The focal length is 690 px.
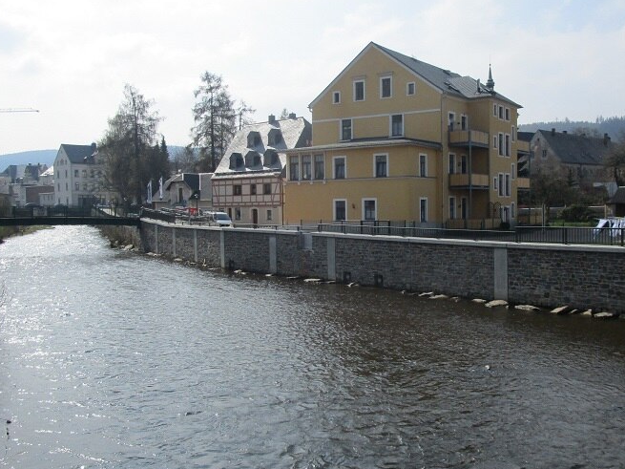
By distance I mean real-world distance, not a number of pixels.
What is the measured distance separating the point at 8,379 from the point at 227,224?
30.0m

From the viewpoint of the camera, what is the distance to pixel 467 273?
26083 mm

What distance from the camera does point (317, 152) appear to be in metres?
44.8

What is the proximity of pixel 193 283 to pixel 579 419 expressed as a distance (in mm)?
24608

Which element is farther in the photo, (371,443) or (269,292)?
(269,292)

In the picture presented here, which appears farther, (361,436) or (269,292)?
(269,292)

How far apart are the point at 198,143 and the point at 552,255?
182 feet

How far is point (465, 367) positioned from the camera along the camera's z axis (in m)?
16.3

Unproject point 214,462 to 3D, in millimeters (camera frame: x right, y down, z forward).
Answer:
(-1530, 3575, 10883)

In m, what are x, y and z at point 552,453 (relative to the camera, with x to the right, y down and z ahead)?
(3.83, 3.49, 10.71)

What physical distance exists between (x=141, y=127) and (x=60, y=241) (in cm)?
1373

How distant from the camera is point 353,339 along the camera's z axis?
1983 cm

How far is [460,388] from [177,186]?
6105 cm

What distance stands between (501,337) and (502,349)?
1.45m

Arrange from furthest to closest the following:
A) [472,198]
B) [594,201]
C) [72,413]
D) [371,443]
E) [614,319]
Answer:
[594,201], [472,198], [614,319], [72,413], [371,443]

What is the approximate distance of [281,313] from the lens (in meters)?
24.7

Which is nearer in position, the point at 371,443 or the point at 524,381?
the point at 371,443

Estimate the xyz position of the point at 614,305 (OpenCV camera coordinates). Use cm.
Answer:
(968, 226, 2139)

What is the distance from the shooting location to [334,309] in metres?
25.1

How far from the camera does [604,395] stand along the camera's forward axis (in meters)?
13.6

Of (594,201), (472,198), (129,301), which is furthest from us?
(594,201)

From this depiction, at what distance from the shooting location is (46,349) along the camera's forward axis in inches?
767

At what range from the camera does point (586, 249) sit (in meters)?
22.0
